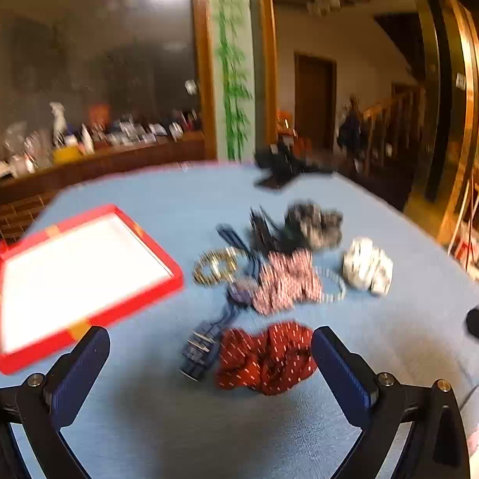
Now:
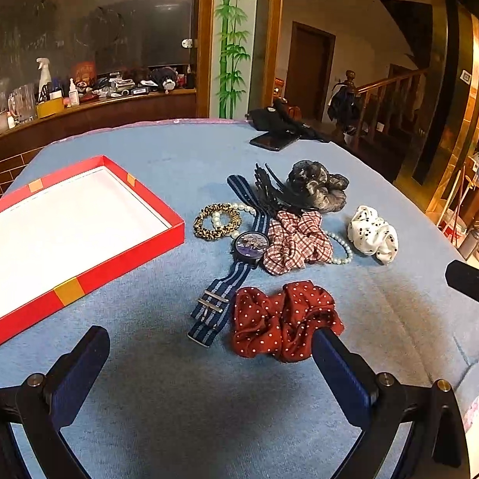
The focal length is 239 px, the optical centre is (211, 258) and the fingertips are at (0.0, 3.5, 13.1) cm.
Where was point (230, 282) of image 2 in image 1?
[218, 324]
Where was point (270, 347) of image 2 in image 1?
[248, 382]
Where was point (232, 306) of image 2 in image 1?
[220, 346]
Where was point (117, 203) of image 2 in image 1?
[125, 249]
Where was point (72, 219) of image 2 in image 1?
[85, 264]
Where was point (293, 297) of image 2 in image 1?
[274, 337]
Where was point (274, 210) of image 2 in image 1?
[267, 253]
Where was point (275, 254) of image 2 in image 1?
[262, 295]
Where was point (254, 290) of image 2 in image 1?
[239, 330]
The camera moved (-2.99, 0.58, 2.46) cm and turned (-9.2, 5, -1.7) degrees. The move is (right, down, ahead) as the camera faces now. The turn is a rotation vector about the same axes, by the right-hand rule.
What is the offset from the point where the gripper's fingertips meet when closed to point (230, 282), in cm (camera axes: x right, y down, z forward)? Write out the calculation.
In image 1: (218, 324)
Lens distortion: small
With the camera's turn undone = (218, 324) rotated by (9.2, -5, 1.7) degrees = (196, 284)
Shift in x = 196 - 230 = -34 px
Pixels from centre = 196 - 211 = -15 px
Depth = (focal length × move right - pixels from centre × move ahead) / shift = (239 × (-2.99) - (-15) × 2.46) / (-34) = (-714.61 - (-36.9)) / (-34) = -677.71 / (-34) = 19.9 cm
Right of the camera = (x - centre x) × depth / focal length = (230 - 211) × 19.9 / 239 = 1.6 cm
Down from the camera = (y - centre y) × depth / focal length = (282 - 258) × 19.9 / 239 = 2.0 cm
From the fingertips = (right, down, depth) - fingertips = (1.6, 2.0, 19.9) - (0.0, 3.5, 13.1) = (1.6, -1.5, 6.8) cm
Between the fingers? no
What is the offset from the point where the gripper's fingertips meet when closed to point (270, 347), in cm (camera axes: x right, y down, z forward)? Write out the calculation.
In image 1: (248, 382)
Lens distortion: significant, but it mostly cancels in the depth
With the camera's turn undone = (248, 382) rotated by (9.2, -5, 1.7) degrees = (222, 336)
Shift in x = 222 - 270 = -48 px
Pixels from centre = 222 - 211 = 11 px
Depth = (focal length × move right - pixels from centre × move ahead) / shift = (239 × (-2.99) - 11 × 2.46) / (-48) = (-714.61 - 27.06) / (-48) = -741.67 / (-48) = 15.5 cm
Right of the camera ≈ 4.2 cm
Down from the camera ≈ 6.2 cm
From the fingertips = (right, down, depth) - fingertips = (4.2, 6.2, 15.5) - (0.0, 3.5, 13.1) = (4.2, 2.7, 2.4) cm
Between the fingers? no
